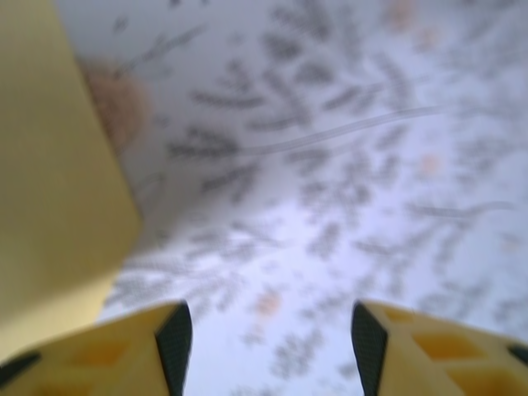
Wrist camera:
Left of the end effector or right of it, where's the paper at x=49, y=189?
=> left
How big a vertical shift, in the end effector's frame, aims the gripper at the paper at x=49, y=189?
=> up 0.031m
